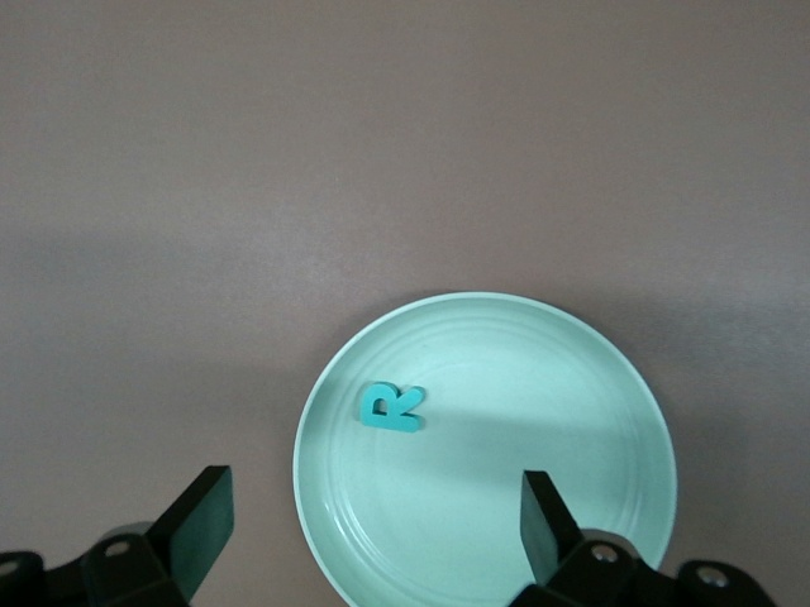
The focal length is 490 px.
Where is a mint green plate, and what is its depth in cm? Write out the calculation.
Position in the image: (409, 515)
Edges: (295, 449), (671, 449)
Span in pixels = 671 - 295 = 376 px
Physical span: about 19.6 cm
Distance = focal length * physical span / span in pixels = 490 * 19.6 / 376 = 25.5 cm
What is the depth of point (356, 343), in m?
0.26
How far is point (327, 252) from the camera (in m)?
0.29
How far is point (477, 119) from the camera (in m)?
0.28
